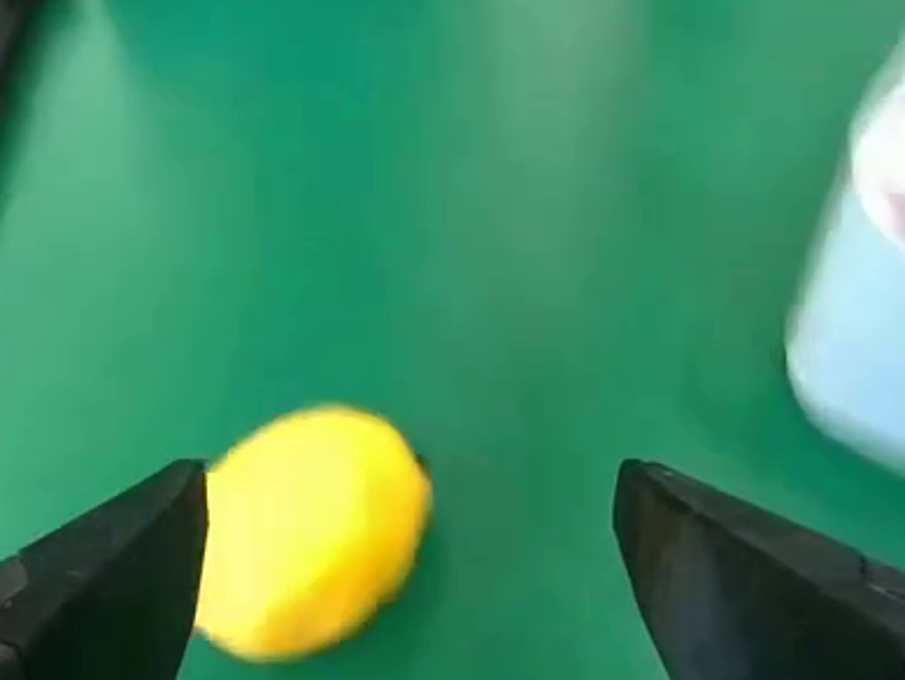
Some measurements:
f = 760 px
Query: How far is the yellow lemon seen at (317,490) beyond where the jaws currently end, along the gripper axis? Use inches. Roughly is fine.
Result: 2 inches.
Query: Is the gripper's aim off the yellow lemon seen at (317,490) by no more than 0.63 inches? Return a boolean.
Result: False
